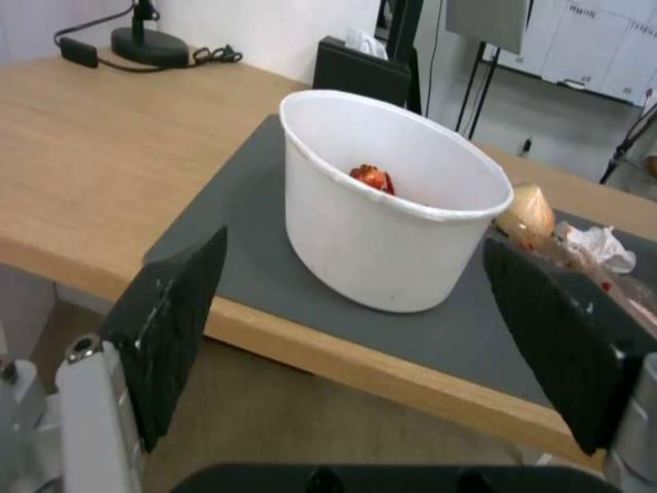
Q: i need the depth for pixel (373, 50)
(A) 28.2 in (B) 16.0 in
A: (A)
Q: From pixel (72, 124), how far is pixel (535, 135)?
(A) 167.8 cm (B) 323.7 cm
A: (B)
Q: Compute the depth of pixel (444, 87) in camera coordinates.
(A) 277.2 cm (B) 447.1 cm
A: (A)
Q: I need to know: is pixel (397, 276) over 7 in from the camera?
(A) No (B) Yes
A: (B)
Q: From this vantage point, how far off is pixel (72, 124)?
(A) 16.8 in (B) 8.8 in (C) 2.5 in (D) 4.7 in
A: (A)
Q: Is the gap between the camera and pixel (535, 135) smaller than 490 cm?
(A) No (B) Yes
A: (B)
